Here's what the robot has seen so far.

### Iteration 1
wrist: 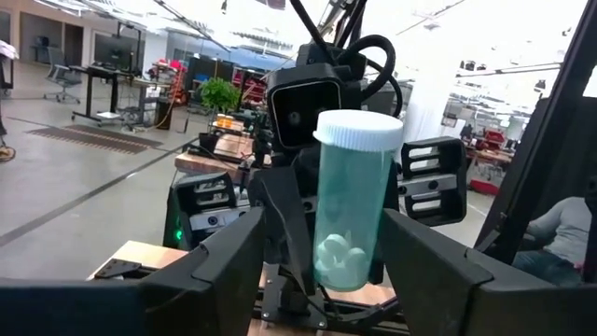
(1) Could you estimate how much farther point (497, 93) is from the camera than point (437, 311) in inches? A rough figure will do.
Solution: approximately 179 inches
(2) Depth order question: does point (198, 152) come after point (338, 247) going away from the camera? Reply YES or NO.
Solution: YES
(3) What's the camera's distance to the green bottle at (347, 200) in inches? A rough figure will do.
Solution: approximately 4 inches
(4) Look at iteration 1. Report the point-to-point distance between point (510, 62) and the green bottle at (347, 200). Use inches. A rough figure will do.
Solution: approximately 212 inches
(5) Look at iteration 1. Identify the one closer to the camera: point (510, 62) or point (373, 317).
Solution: point (373, 317)

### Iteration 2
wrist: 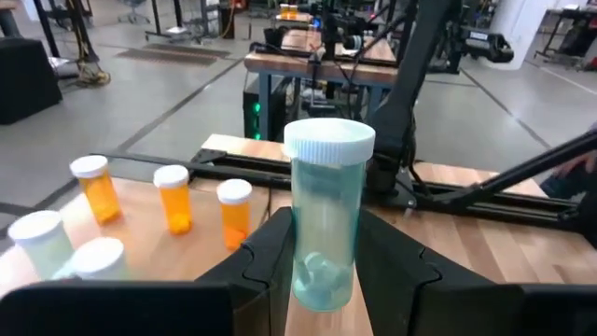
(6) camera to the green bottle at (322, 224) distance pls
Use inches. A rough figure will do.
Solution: approximately 4 inches
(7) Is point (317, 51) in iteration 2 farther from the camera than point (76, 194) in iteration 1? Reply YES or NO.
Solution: NO

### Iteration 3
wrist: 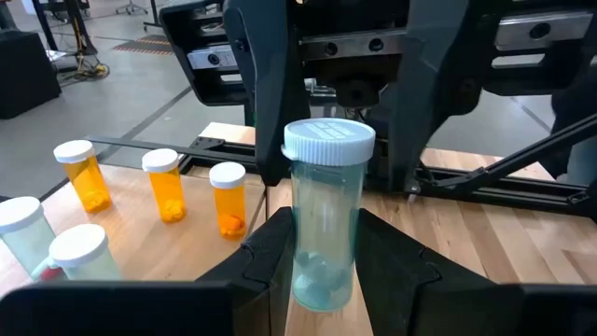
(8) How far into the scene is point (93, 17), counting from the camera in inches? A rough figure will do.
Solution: approximately 203 inches
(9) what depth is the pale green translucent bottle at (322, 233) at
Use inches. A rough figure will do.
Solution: approximately 4 inches
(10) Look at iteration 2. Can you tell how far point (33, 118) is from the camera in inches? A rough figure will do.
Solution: approximately 103 inches
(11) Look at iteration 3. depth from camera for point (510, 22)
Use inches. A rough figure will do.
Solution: approximately 5 inches
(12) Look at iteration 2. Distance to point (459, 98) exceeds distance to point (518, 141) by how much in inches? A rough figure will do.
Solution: approximately 37 inches
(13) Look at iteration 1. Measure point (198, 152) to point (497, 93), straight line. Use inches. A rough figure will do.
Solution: approximately 188 inches
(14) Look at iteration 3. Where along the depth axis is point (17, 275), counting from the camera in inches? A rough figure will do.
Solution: approximately 8 inches
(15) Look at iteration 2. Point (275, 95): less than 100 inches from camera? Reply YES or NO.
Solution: YES
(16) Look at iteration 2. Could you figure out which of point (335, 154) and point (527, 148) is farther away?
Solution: point (527, 148)
